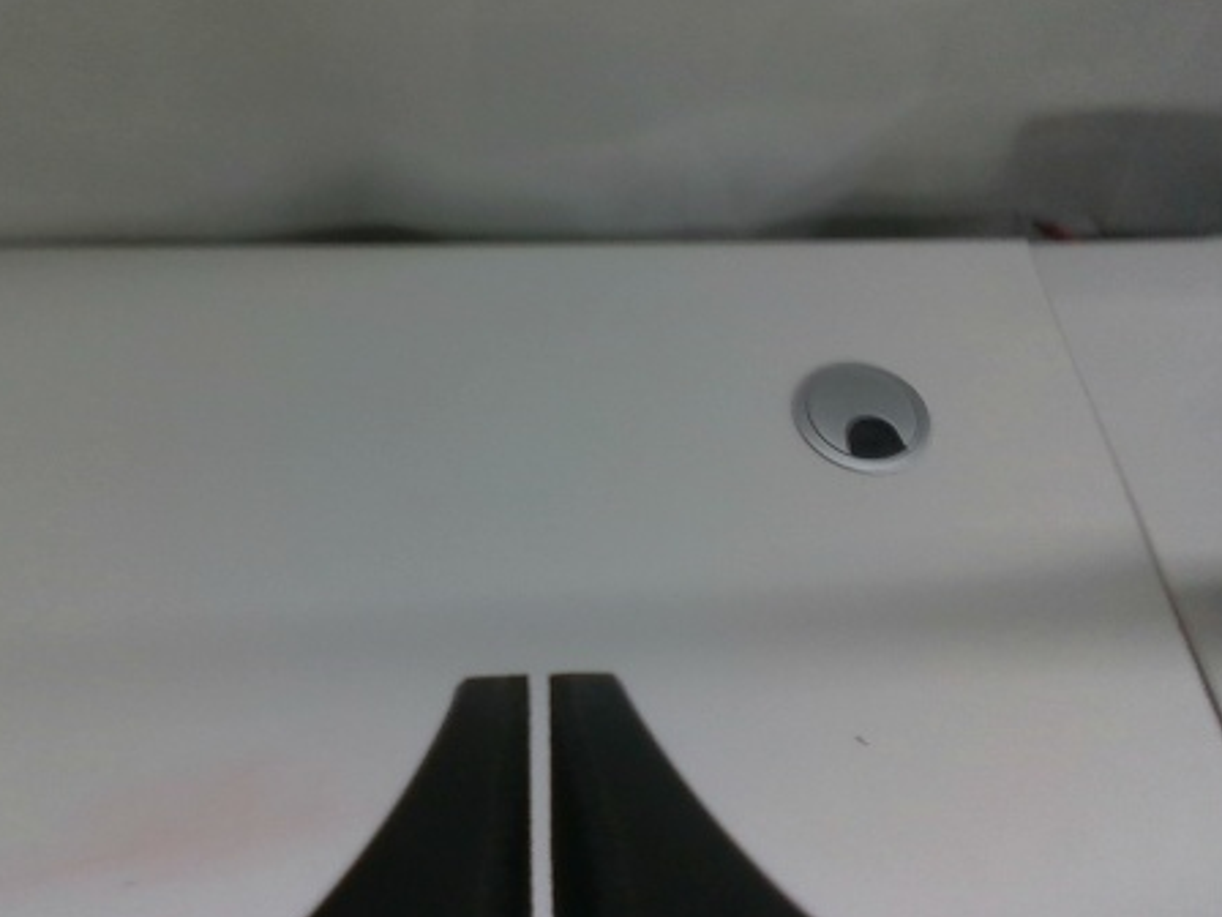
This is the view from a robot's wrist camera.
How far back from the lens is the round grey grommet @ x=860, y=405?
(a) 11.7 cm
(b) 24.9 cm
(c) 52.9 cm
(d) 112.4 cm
c
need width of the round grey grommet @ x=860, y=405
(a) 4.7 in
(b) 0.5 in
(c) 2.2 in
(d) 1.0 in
c
